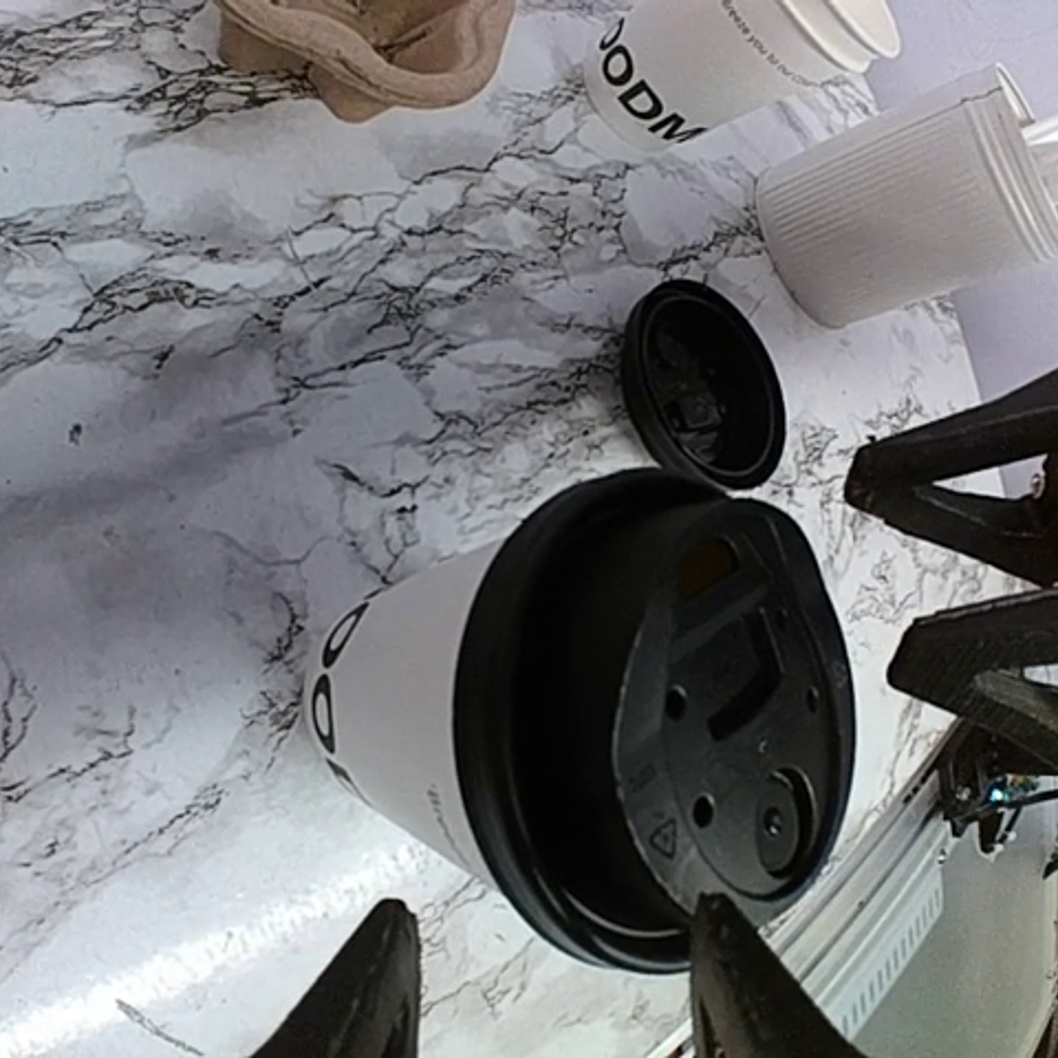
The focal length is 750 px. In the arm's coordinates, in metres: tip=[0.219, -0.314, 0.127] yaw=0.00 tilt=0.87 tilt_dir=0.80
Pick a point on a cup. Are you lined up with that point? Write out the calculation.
Cup: at (677, 67)
Where the gripper would land if it went straight down: (518, 916)
Error right in the picture ~ 0.127 m
Error up in the picture ~ 0.273 m
Picture right, in the arm's axes = (cos(yaw), sin(yaw)) = (cos(0.00), sin(0.00)) = (1.000, 0.000)
Picture up, in the arm's axes = (-sin(yaw), cos(yaw)) = (0.000, 1.000)
Move = error right * picture right + error up * picture up = 0.127 * (1.000, 0.000) + 0.273 * (0.000, 1.000) = (0.127, 0.273) m
Goal = tip + move = (0.219, -0.314) + (0.127, 0.273) = (0.346, -0.041) m
Length of the move = sqrt(0.127**2 + 0.273**2) = 0.301 m
Lined up (within 0.02 m)? 0.301 >= 0.02, so no
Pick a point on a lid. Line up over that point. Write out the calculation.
Lid: at (702, 391)
Where the gripper would land if it went straight down: (518, 916)
Error right in the picture ~ 0.177 m
Error up in the picture ~ 0.149 m
Picture right, in the arm's axes = (cos(yaw), sin(yaw)) = (cos(0.00), sin(0.00)) = (1.000, 0.000)
Picture up, in the arm's axes = (-sin(yaw), cos(yaw)) = (0.000, 1.000)
Move = error right * picture right + error up * picture up = 0.177 * (1.000, 0.000) + 0.149 * (0.000, 1.000) = (0.177, 0.149) m
Goal = tip + move = (0.219, -0.314) + (0.177, 0.149) = (0.396, -0.165) m
Length of the move = sqrt(0.177**2 + 0.149**2) = 0.231 m
Lined up already (within 0.02 m)? 0.231 >= 0.02, so no
